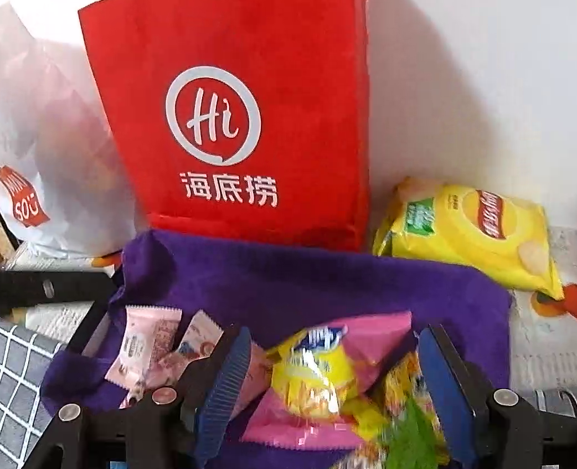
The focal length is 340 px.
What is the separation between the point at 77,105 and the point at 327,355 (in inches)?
13.58

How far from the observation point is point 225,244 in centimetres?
31.3

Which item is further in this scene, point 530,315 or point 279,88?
point 530,315

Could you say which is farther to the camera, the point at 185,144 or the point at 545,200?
the point at 545,200

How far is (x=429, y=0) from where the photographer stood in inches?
8.82

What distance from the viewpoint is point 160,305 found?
11.95 inches

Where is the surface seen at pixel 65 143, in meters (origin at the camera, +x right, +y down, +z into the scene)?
(-0.232, -0.092, 0.286)

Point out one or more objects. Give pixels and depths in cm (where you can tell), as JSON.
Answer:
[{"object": "yellow chips bag", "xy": [473, 231], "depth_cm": 27.4}, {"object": "white plastic bag", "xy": [35, 132]}, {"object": "red paper bag", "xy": [240, 98], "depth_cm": 22.5}, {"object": "purple cloth", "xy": [307, 287], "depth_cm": 29.7}, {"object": "yellow-and-pink packet", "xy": [318, 370], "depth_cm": 17.5}]

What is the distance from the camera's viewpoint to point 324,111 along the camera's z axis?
21.2cm

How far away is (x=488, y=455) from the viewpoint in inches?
2.05

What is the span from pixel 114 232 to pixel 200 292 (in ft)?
0.46

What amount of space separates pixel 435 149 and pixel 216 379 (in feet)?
1.03

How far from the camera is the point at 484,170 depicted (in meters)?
0.32

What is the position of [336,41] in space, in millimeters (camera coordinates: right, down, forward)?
(25, -113, 176)

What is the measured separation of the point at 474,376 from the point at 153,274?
0.988ft

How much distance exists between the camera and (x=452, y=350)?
8.6cm

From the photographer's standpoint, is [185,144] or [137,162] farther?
[137,162]

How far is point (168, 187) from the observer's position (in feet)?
1.01
